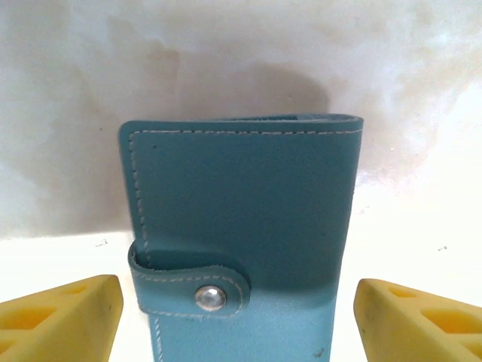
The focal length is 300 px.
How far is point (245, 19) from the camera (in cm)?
9.1
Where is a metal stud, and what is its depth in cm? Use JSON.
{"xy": [210, 297], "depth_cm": 8.4}
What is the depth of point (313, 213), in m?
0.08
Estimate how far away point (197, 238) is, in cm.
8.2
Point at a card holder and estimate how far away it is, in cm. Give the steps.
Pixel: (241, 219)
Edge pixels: (134, 238), (346, 238)
Size in the image = 346 − 134 = 212 px
True size ≈ 6.0 cm
Depth = focal length × true size ÷ size in the image = 300 × 6.0 ÷ 212 = 8.5 cm
